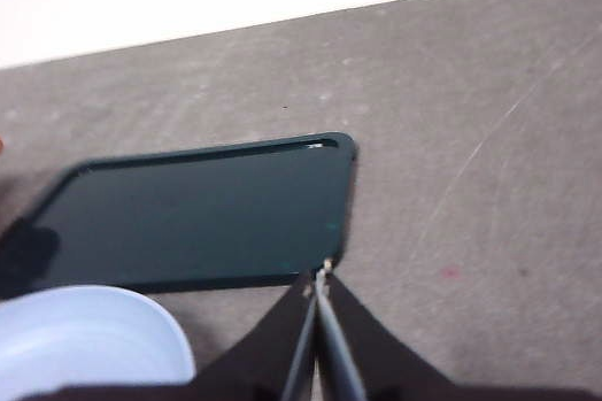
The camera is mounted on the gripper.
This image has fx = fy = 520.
what's the forward distance to the black tray located at (182, 213) from the fingertips along the gripper's axis
Give it in cm. 24.1 centimetres
Which horizontal and vertical shift centers the end effector on the plate located at (56, 342)? Give it in cm. Left: 15.1 centimetres; down: 12.3 centimetres
The black tray located at (182, 213): left or right of the hand? Left
What's the distance to the plate located at (56, 342) from the camera position? Give it in cm. 30.1 centimetres
